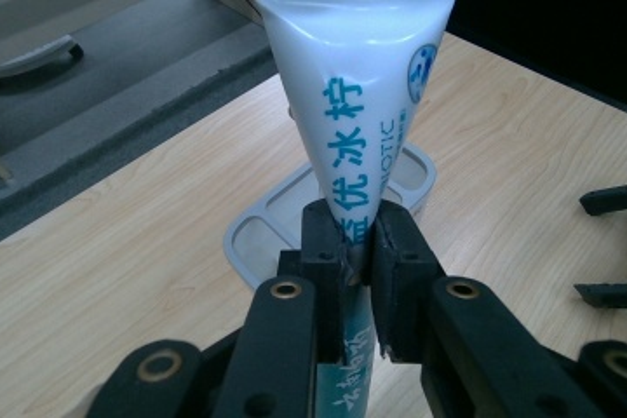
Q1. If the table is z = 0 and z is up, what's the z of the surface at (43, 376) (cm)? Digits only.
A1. 0.0

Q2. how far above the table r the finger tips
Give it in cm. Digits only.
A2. 22.1

